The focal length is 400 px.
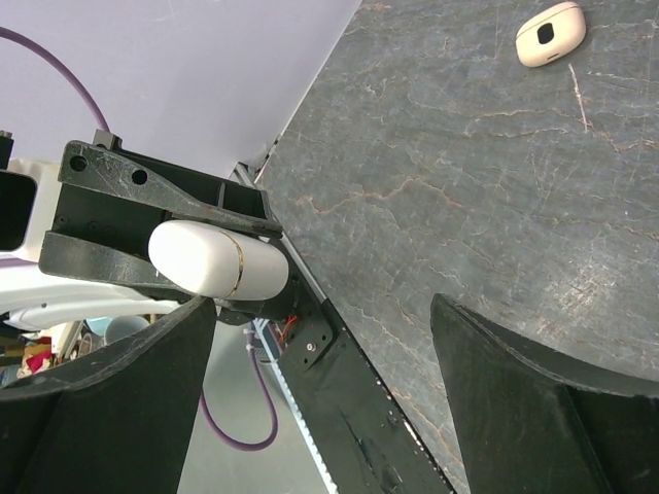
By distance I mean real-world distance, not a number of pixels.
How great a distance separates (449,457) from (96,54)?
2.106ft

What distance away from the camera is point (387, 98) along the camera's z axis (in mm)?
496

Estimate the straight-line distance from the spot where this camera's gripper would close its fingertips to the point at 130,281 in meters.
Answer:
0.10

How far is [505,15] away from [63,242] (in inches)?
17.20

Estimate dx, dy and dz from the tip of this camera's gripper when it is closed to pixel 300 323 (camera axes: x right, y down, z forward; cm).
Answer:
(-3.2, 7.4, 35.6)

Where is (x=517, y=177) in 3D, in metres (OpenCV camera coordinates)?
(0.169, -0.063, 0.357)

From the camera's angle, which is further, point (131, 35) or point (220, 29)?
point (220, 29)

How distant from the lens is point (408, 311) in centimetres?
40.7

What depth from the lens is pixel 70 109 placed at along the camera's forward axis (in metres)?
0.57

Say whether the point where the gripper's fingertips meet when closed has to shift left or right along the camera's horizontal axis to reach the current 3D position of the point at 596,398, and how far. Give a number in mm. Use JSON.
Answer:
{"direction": "right", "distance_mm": 41}

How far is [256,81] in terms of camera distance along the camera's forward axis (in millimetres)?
659

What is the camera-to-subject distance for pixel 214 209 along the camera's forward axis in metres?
0.17

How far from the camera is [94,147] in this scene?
19.4 cm

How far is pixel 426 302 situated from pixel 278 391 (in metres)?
0.24

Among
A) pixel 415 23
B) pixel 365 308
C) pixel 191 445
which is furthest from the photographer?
pixel 191 445

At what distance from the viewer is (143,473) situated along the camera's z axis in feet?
0.30

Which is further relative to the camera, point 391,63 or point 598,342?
point 391,63

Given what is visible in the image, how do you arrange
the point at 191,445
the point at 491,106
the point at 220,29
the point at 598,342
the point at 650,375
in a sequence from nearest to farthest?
the point at 650,375
the point at 598,342
the point at 491,106
the point at 220,29
the point at 191,445

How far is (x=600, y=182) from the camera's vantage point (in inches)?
12.11

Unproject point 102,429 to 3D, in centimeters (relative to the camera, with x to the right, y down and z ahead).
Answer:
(-4.2, 3.4, 7.4)

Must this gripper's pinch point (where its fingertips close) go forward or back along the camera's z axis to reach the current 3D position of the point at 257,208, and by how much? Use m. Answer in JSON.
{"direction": "forward", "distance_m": 0.070}

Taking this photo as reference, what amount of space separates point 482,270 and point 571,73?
185 mm

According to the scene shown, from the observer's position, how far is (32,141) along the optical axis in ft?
1.87

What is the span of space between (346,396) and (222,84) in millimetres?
504

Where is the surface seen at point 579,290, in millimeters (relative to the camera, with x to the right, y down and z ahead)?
(191, 33, 302)

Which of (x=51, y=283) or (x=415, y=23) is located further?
(x=415, y=23)

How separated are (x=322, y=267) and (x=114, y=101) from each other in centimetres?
39.6
